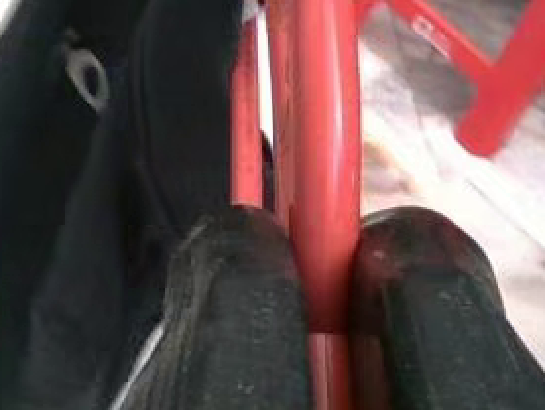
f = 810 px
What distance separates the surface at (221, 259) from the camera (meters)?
0.077 m
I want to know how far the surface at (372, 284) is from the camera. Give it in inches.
3.0 in
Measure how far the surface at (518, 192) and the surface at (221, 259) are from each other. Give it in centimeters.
116.6 cm
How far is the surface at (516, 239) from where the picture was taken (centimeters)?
113.3 cm
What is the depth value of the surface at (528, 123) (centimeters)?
127.4 cm
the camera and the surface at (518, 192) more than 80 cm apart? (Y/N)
Y
